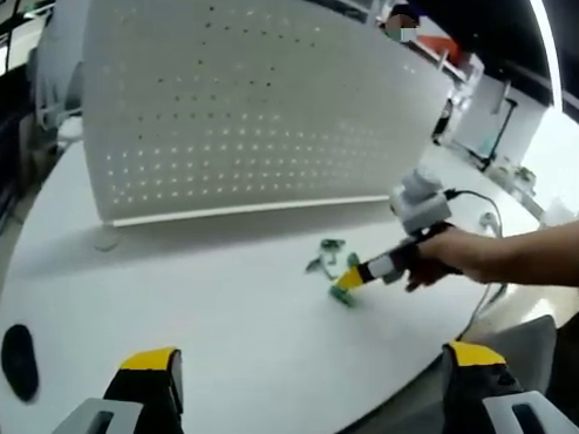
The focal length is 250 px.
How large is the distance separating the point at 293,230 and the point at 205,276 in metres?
0.182

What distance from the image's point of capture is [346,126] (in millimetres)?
433

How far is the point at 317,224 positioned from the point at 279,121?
206mm

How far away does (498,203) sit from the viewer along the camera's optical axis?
1015 millimetres

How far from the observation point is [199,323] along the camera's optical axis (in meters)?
0.269

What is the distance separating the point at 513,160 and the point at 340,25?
210.65 inches

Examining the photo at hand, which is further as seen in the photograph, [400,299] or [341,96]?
[341,96]

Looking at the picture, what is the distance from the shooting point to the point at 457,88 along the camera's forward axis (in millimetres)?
3380

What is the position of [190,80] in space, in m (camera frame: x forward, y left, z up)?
(0.278, 0.134, 0.182)

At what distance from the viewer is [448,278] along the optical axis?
0.428m

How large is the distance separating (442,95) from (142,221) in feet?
2.280

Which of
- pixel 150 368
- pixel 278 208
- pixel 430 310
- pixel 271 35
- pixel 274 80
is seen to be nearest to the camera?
pixel 150 368

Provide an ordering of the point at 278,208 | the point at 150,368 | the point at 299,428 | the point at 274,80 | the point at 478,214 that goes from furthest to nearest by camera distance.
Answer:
the point at 478,214 > the point at 278,208 > the point at 274,80 > the point at 299,428 > the point at 150,368

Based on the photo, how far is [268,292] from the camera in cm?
33.0

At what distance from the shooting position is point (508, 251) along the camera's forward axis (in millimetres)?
188

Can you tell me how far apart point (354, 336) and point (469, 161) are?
6.952 feet

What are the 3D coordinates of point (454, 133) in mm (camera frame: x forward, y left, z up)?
(4183, -3390, 1831)

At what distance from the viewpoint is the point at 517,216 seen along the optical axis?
0.968 metres

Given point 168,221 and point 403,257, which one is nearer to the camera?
point 403,257

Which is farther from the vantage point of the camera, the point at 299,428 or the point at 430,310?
the point at 430,310

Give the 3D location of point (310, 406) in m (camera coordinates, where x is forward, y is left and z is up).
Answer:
(0.212, -0.018, -0.203)

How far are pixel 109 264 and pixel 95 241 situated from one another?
6.5 centimetres

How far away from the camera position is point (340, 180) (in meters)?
0.519
